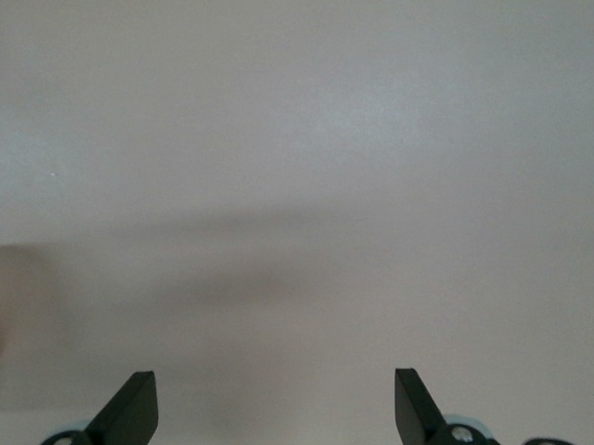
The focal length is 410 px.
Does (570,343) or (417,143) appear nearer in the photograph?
(417,143)

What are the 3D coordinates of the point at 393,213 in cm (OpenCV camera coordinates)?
(13.4, -1.2, 56.2)

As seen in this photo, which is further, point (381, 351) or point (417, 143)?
point (381, 351)

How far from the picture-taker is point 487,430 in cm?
60.8

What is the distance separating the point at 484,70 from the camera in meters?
0.528

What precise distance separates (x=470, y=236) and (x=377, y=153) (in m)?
0.177

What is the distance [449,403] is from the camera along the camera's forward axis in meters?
0.604

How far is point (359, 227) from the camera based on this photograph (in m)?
0.566

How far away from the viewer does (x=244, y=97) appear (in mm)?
544

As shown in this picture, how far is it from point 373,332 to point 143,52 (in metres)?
0.502

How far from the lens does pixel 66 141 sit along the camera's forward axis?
0.560 m

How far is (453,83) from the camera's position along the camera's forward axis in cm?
53.2

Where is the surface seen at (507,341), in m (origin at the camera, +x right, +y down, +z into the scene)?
(0.311, 0.175, 0.585)

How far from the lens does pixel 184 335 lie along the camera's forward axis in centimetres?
60.0

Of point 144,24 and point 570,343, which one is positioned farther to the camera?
point 570,343

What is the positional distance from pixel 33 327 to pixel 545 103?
79.4cm

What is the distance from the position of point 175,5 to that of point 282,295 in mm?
414

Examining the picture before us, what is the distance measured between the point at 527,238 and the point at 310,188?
1.030ft

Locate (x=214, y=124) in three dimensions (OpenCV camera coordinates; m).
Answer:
(-0.111, -0.132, 0.550)

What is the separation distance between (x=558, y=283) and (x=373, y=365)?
11.47 inches

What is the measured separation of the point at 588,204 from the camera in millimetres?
550
